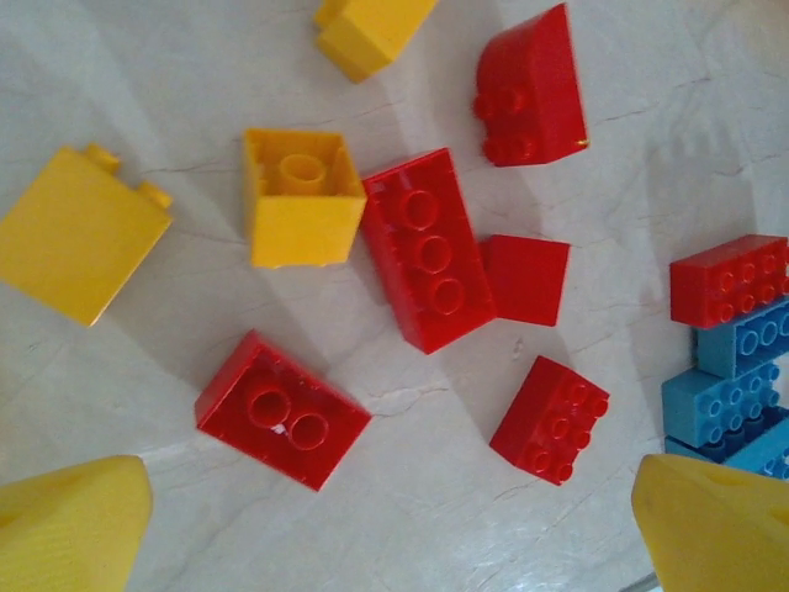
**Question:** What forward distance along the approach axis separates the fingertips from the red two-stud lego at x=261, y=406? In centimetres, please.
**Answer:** Roughly 5.6 cm ahead of the tips.

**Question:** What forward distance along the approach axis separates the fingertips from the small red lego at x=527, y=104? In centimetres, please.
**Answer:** Roughly 10.5 cm ahead of the tips.

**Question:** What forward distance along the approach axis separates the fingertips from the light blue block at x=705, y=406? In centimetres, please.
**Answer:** Roughly 12.6 cm ahead of the tips.

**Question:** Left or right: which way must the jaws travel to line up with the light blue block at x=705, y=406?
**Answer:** Hmm, right.

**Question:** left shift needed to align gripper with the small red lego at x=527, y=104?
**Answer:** Nope.

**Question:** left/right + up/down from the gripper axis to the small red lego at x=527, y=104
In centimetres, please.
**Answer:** In the tool frame, pointing the fingers straight at the small red lego at x=527, y=104 calls for a shift of 4.6 cm right and 6.0 cm up.

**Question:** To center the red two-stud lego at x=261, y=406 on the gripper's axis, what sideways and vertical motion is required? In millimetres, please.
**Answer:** It's 41 mm left and 27 mm down.

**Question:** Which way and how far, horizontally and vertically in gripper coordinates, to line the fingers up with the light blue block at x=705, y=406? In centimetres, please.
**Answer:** The gripper should go 16.1 cm right and 8.4 cm down.

